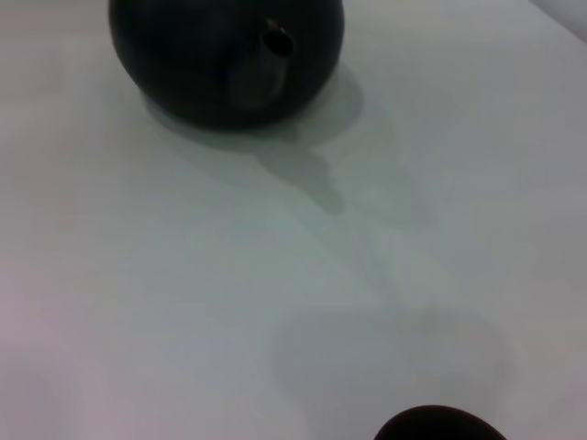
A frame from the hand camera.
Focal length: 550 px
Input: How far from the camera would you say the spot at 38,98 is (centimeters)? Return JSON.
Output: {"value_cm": 33.2}
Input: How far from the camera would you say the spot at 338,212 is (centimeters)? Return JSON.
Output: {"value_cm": 28.7}
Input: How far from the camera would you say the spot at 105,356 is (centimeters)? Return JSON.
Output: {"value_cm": 22.2}
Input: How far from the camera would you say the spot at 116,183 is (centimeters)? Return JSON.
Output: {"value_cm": 28.8}
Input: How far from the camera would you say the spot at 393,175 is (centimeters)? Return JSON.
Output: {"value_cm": 31.0}
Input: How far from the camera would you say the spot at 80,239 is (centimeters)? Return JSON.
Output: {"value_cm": 26.1}
